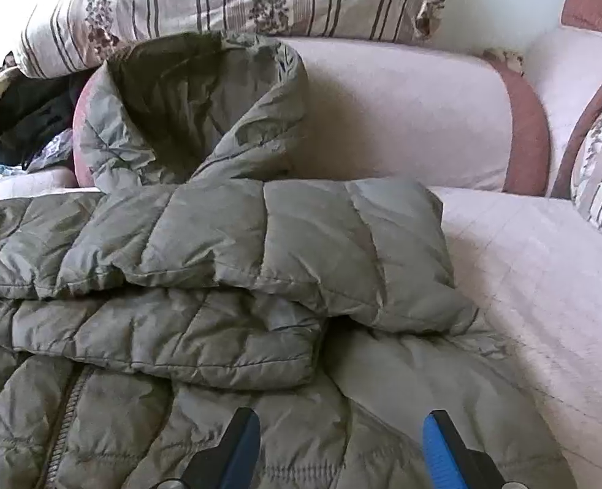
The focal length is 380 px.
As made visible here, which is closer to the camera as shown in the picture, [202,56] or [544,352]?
[544,352]

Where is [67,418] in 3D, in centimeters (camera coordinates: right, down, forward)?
(-13.6, 8.8, 16.7)

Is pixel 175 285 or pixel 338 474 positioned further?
pixel 175 285

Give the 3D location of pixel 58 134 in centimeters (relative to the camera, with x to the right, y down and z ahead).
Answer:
(-46.7, -23.5, 60.1)

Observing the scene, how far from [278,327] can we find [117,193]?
0.684 feet

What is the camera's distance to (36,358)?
19.7 centimetres

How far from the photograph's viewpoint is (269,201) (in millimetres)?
260

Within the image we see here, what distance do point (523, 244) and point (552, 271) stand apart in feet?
0.179

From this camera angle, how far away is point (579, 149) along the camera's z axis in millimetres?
529

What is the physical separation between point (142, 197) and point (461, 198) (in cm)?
42.3

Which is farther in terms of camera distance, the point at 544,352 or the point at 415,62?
the point at 415,62

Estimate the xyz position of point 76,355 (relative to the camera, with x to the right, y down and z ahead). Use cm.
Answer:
(-13.5, 5.8, 18.9)

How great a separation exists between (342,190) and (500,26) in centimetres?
72.6

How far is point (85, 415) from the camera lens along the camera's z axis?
168mm

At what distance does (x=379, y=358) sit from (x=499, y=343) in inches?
3.54

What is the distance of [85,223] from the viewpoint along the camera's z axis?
0.871ft

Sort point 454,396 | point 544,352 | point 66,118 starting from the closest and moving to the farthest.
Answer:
point 454,396
point 544,352
point 66,118

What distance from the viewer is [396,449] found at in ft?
0.499

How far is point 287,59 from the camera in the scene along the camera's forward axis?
446 millimetres

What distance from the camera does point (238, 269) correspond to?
0.668 feet

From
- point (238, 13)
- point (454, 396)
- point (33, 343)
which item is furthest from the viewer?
point (238, 13)

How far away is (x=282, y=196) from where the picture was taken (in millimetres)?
271

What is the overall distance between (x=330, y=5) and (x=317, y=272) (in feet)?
1.646
